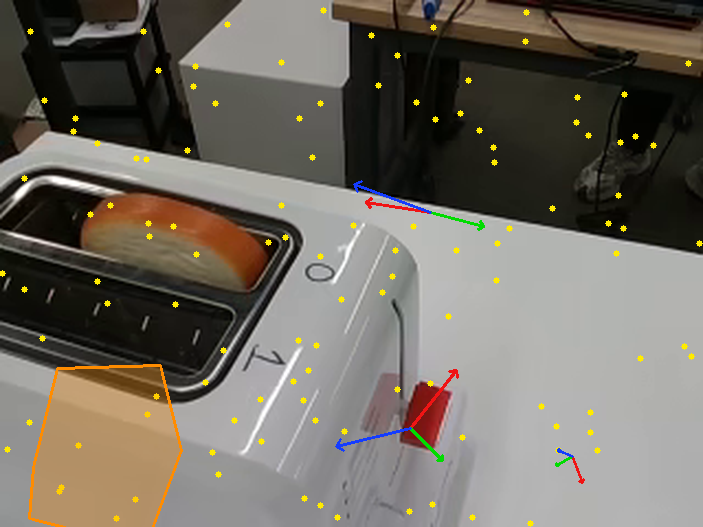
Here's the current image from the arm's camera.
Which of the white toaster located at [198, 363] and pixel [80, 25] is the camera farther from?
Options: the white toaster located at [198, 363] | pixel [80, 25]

pixel [80, 25]

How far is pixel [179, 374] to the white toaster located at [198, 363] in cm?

0.9 cm

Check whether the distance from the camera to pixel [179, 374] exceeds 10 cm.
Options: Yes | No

Yes

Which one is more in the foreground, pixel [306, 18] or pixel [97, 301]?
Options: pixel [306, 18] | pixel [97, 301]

pixel [97, 301]

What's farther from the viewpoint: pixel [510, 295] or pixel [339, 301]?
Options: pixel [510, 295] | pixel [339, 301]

pixel [510, 295]

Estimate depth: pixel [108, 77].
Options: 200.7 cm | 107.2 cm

200.7 cm

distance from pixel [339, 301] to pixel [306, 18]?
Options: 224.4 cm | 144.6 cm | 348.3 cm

144.6 cm

